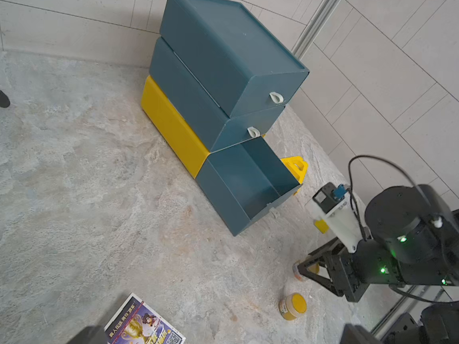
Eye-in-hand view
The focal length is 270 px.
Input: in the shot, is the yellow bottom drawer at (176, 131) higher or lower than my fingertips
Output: higher
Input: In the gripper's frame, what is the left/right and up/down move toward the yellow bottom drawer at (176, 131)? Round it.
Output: 10 cm to the left; 6 cm down
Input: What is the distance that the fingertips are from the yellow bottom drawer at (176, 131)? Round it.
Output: 43 cm
